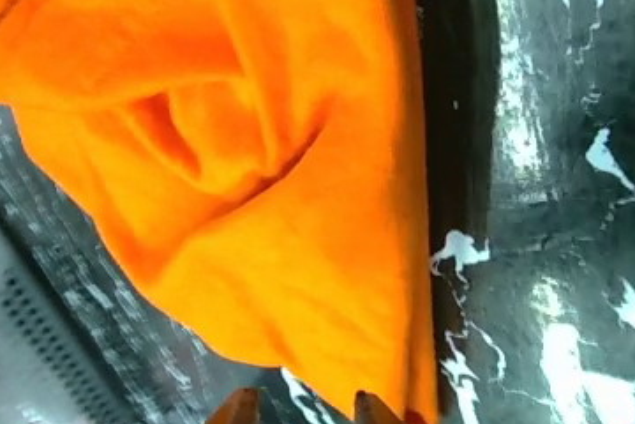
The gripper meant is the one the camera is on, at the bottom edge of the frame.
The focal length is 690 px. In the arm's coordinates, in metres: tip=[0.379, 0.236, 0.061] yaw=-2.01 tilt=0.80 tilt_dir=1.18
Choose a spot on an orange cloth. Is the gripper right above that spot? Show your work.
Orange cloth: pixel (200, 50)
Where the gripper would land: (406, 315)
Error right in the image ≈ -0.067 m
Error up in the image ≈ 0.041 m
Image right, in the arm's axes = (cos(yaw), sin(yaw)) = (cos(-2.01), sin(-2.01)) = (-0.425, -0.905)
Image up, in the arm's axes = (-sin(yaw), cos(yaw)) = (0.905, -0.425)
Move = error right × image right + error up × image up = -0.067 × (-0.425, -0.905) + 0.041 × (0.905, -0.425) = (0.066, 0.043) m
Goal = tip + move = (0.379, 0.236) + (0.066, 0.043) = (0.445, 0.279) m
Length of the move = √(0.066² + 0.043²) = 0.079 m
Lined up (within 0.02 m)? 0.079 ≥ 0.02, so no
